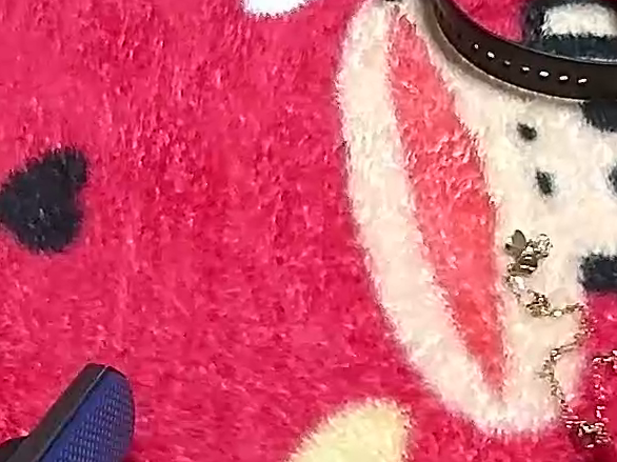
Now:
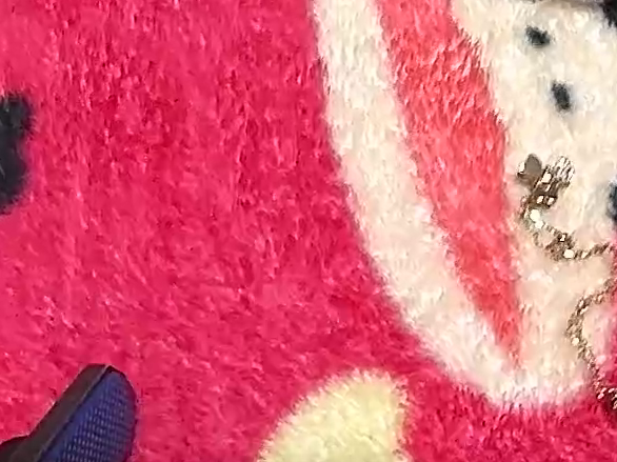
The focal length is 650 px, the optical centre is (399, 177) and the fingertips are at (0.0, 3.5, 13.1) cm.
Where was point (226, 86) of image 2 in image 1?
[263, 160]
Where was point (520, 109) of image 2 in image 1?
[509, 193]
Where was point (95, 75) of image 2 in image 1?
[146, 139]
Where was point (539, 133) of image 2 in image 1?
[524, 212]
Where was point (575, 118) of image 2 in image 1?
[554, 201]
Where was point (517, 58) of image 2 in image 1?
[508, 149]
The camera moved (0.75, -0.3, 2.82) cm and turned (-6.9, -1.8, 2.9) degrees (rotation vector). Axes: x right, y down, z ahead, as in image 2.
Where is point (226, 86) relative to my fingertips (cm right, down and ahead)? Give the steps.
In image 1: (263, 160)
Lens distortion: small
Without the rotation = (263, 160) rotated by (6.9, 1.8, -2.9) degrees = (280, 88)
Parallax in x = 280 - 226 = 54 px
Pixels from centre = 280 - 399 = -119 px
Depth = (focal length * move right - pixels from centre * move ahead) / parallax = (650 * 0.75 - (-119) * 2.82) / 54 = (487.5 - (-335.58)) / 54 = 823.08 / 54 = 15.2 cm
Right of the camera = (x - centre x) * depth / focal length = (226 - 399) * 15.2 / 650 = -4.0 cm
Down from the camera = (y - centre y) * depth / focal length = (86 - 177) * 15.2 / 650 = -2.1 cm
Offset = (right, down, depth) - fingertips = (-4.0, -2.1, 15.2) - (0.0, 3.5, 13.1) = (-4.0, -5.6, 2.1) cm
If I closed now, would that point be between the fingertips? no
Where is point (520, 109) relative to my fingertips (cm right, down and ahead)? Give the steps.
In image 1: (509, 193)
Lens distortion: small
Without the rotation = (509, 193) rotated by (6.9, 1.8, -2.9) degrees = (529, 108)
Parallax in x = 529 - 520 = 9 px, too small to triangulate
Depth: about 14.2 cm
Right of the camera = (x - centre x) * depth / focal length = (520 - 399) * 14.2 / 650 = 2.6 cm
Down from the camera = (y - centre y) * depth / focal length = (109 - 177) * 14.2 / 650 = -1.5 cm
Offset = (right, down, depth) - fingertips = (2.6, -1.5, 14.2) - (0.0, 3.5, 13.1) = (2.6, -5.0, 1.1) cm
If I closed now, would that point be between the fingertips? no
